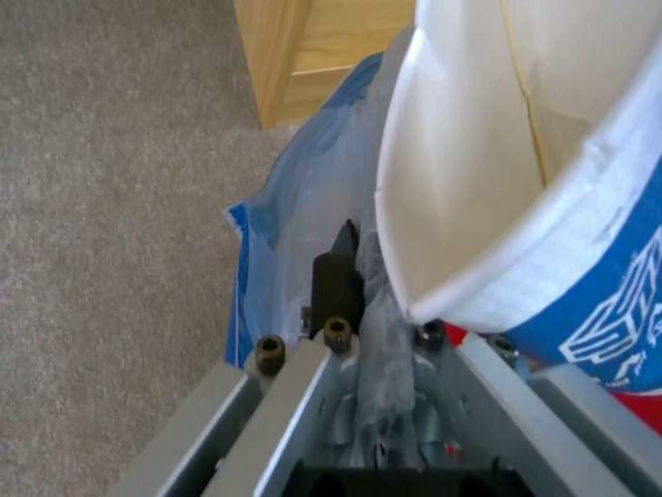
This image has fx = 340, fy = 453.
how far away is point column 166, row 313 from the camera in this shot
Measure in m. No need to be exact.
About 0.36 meters from the camera.
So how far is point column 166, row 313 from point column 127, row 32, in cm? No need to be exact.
Roughly 25 centimeters in a straight line.
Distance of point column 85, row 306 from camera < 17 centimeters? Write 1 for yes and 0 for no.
0
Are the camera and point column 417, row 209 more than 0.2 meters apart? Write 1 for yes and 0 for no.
0
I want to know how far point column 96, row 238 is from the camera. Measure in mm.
About 347 millimeters.
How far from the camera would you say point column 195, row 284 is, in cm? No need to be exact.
38 centimeters from the camera.
